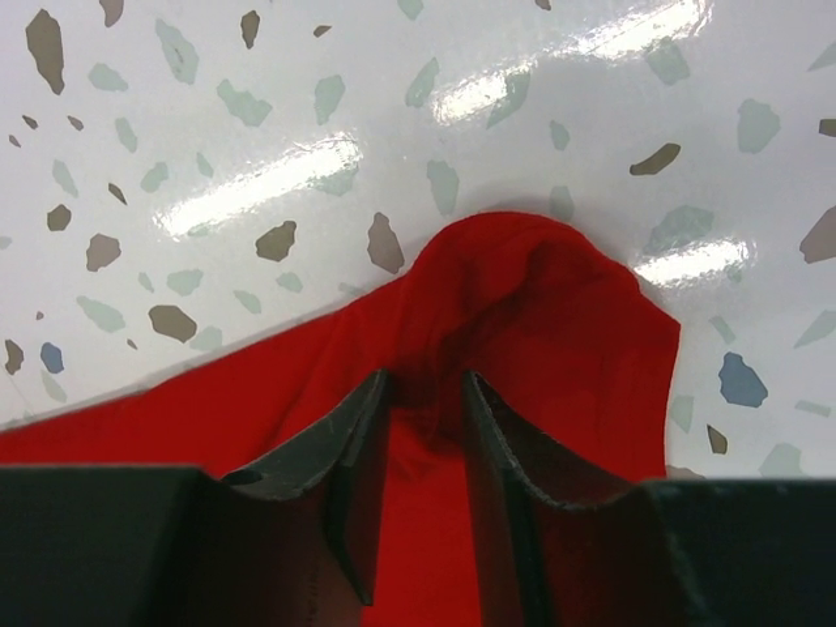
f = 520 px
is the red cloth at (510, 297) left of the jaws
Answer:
No.
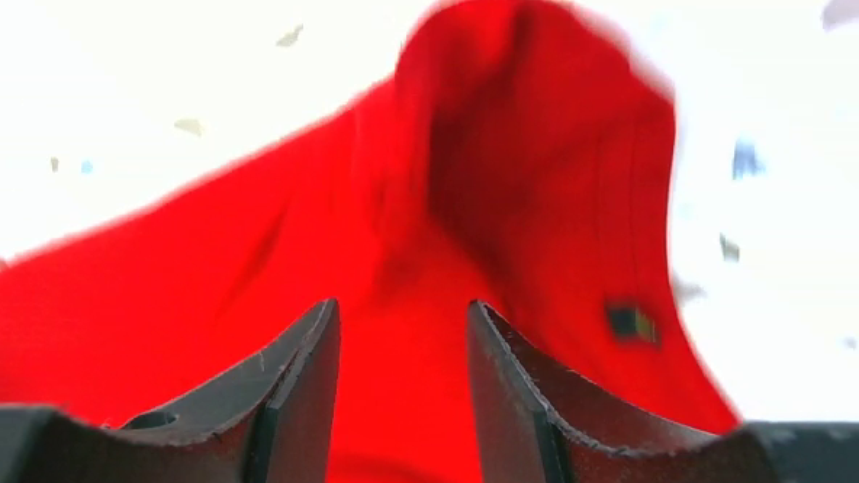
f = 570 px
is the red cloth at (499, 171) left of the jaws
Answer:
No.
